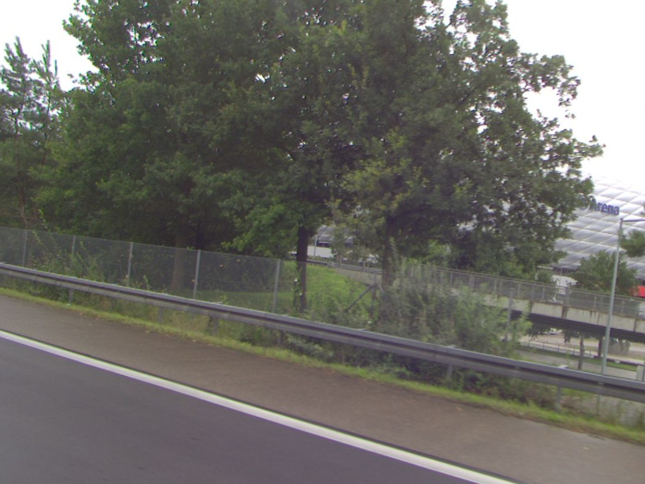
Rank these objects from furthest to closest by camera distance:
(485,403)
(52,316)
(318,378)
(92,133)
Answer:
(92,133), (52,316), (318,378), (485,403)

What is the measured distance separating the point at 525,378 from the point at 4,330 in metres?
8.94

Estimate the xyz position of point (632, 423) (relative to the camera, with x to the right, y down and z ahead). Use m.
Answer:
(5.12, 2.87, 9.30)

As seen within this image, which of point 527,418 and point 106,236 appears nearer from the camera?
point 527,418

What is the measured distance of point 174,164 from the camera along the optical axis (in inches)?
747

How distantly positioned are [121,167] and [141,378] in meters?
15.4

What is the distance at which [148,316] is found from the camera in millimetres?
15977

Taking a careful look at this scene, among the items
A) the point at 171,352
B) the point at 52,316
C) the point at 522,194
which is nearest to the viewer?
the point at 171,352

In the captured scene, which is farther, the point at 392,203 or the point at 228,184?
the point at 228,184

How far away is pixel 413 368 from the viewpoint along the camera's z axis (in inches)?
442

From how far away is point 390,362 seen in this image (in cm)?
1173

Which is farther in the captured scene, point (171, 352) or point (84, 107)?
point (84, 107)

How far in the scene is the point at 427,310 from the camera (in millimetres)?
11396

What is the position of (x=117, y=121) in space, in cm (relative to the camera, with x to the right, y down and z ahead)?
(-646, -369, 2109)

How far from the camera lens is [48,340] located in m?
10.8

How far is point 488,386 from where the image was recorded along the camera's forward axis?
1026 centimetres

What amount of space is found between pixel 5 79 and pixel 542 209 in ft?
82.9

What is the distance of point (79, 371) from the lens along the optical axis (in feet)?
27.2

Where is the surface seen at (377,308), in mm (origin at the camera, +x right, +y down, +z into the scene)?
(1138, 1311, 12354)

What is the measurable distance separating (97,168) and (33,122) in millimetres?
9863

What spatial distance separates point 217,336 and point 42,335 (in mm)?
3685

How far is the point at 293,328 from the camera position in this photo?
12.3 metres

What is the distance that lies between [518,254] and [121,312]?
10.6 m
